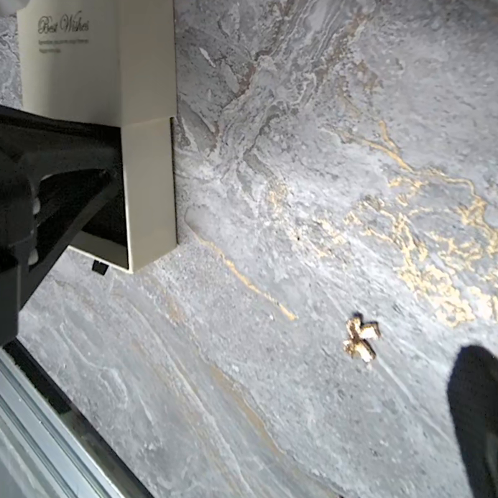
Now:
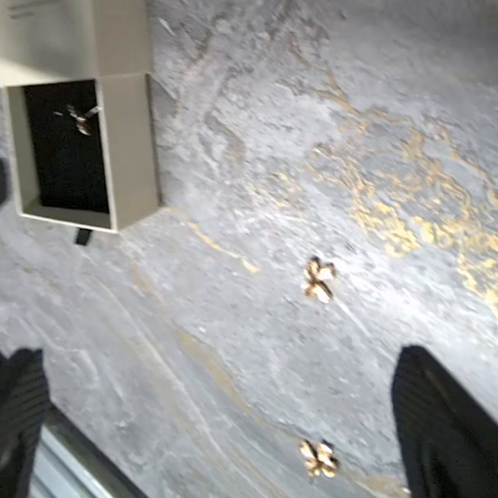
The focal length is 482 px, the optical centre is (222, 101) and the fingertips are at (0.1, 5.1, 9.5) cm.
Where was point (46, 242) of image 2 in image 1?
[77, 260]
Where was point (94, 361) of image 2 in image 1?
[124, 381]
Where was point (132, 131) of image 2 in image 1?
[153, 173]
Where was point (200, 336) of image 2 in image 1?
[233, 374]
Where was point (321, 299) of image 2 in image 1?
[363, 357]
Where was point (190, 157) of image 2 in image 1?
[228, 193]
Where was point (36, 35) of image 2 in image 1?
[62, 72]
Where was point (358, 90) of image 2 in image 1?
[413, 145]
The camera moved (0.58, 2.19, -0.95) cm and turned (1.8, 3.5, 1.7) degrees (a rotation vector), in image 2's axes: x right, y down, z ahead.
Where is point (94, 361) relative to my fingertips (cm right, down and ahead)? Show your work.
In image 1: (124, 381)
Lens distortion: small
Without the rotation = (124, 381) rotated by (-1.8, -3.5, -1.7) degrees = (100, 409)
Shift in y = 409 - 361 = 48 px
Pixels from centre = 409 - 101 = 308 px
Depth = (focal length * move down - pixels from centre * move ahead) / shift = (482 * 2.19 - 308 * (-0.95)) / 48 = (1055.58 - (-292.6)) / 48 = 1348.18 / 48 = 28.1 cm
Right of the camera ~ -7.5 cm
Down from the camera ~ 14.1 cm
Offset = (right, down, depth) - fingertips = (-7.5, 14.1, 28.1) - (0.1, 5.1, 9.5) = (-7.6, 9.0, 18.6) cm
Would the fingertips close on that exact spot? no
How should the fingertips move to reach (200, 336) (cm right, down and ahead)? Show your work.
In image 1: (233, 374)
Lens distortion: small
Without the rotation = (233, 374) rotated by (-1.8, -3.5, -1.7) degrees = (212, 394)
Shift in y = 394 - 336 = 58 px
Pixels from centre = 394 - 101 = 293 px
Depth = (focal length * move down - pixels from centre * move ahead) / shift = (482 * 2.19 - 293 * (-0.95)) / 58 = (1055.58 - (-278.35)) / 58 = 1333.93 / 58 = 23.0 cm
Right of the camera ~ -1.0 cm
Down from the camera ~ 10.5 cm
Offset = (right, down, depth) - fingertips = (-1.0, 10.5, 23.0) - (0.1, 5.1, 9.5) = (-1.1, 5.4, 13.5) cm
Would the fingertips close on that exact spot? no
